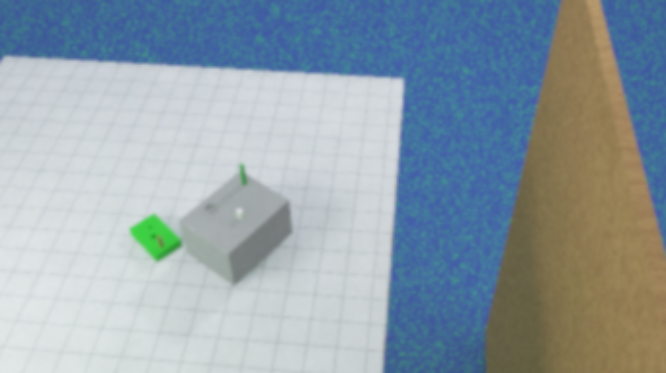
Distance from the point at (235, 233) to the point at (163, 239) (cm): 14
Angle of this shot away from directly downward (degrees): 43
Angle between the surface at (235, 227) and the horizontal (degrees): 1
